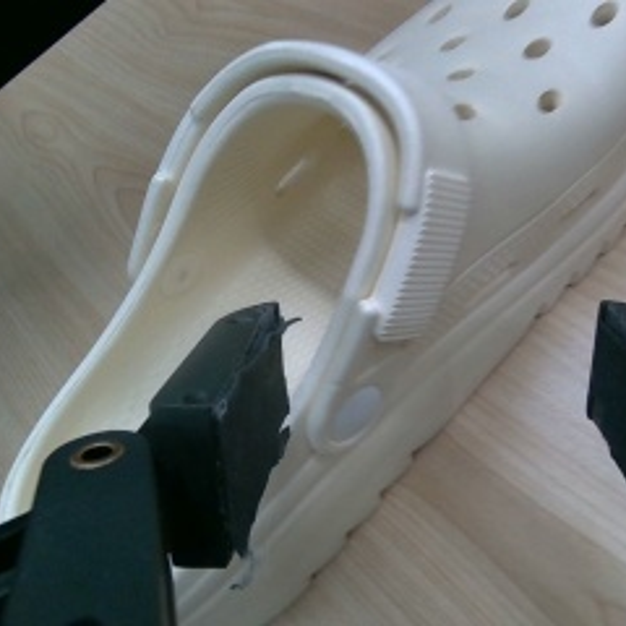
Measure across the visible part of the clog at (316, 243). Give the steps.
Actual span ≈ 11.5 cm
Edge pixels: (180, 122), (476, 385)
Apparent span = sqrt((476 - 180)^2 + (385 - 122)^2) = 396 px
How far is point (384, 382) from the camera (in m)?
0.14
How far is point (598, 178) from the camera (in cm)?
16.5
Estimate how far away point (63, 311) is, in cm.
25.8
